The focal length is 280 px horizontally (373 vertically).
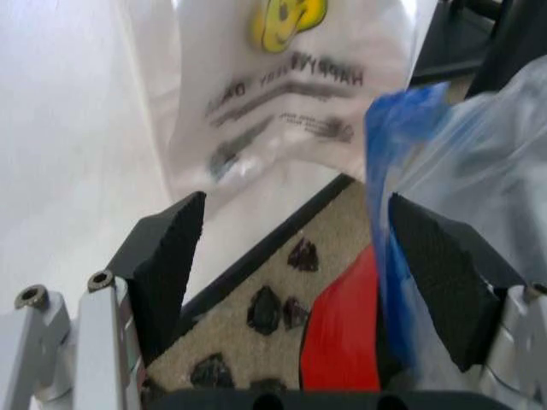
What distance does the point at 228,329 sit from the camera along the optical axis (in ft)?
1.61

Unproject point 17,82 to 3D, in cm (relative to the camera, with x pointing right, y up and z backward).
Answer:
(-17.3, 6.4, -18.3)

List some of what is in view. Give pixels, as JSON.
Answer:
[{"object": "blue strip", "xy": [389, 162]}]

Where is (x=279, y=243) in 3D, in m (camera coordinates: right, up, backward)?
(0.011, -0.054, -0.574)

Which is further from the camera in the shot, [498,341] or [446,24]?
[446,24]

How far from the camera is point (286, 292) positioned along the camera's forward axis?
538mm

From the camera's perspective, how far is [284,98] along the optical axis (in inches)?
14.73

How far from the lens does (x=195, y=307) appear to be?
0.47m

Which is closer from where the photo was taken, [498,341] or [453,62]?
[498,341]

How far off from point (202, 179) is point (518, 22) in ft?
2.50

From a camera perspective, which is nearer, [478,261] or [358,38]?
[478,261]

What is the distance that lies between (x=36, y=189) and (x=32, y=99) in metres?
0.06

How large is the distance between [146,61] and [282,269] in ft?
1.32

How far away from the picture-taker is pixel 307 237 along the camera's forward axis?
0.61 m

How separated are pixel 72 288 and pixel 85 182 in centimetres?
9.9

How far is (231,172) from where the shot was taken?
0.37 m

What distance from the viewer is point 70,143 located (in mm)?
223

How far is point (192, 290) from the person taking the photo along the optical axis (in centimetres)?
45.0
